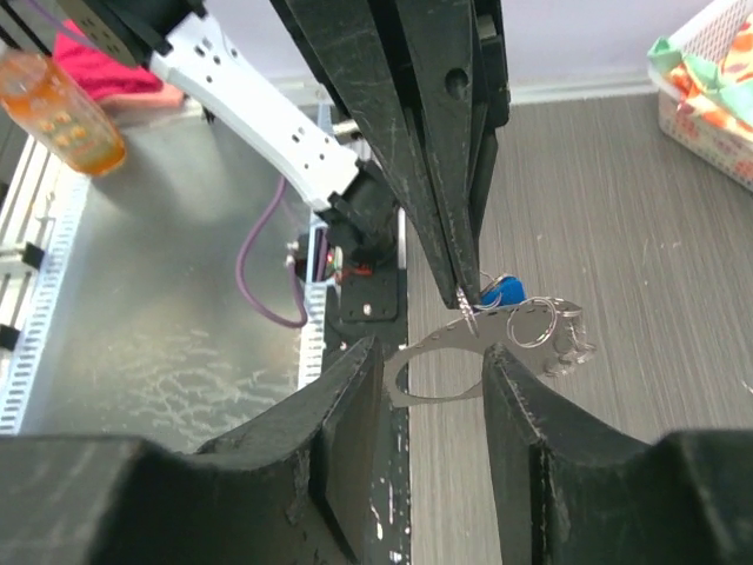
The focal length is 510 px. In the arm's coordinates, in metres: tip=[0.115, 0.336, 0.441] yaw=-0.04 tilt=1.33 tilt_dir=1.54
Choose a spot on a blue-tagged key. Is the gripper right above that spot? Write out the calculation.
Blue-tagged key: pixel (504, 291)
Where the gripper would land: (460, 484)
Offset right in the image ≈ 0.026 m
Offset up in the image ≈ 0.039 m
Image right, in the arm's axes = (cos(yaw), sin(yaw)) = (cos(-0.04), sin(-0.04)) = (0.999, -0.040)
Image up, in the arm's axes = (-sin(yaw), cos(yaw)) = (0.040, 0.999)
Move = offset right · image right + offset up · image up = 0.026 · (0.999, -0.040) + 0.039 · (0.040, 0.999) = (0.028, 0.038) m
Target = tip + move = (0.115, 0.336) + (0.028, 0.038) = (0.143, 0.374) m
Length of the move = √(0.028² + 0.038²) = 0.047 m
Lined up (within 0.02 m)? 0.047 ≥ 0.02, so no
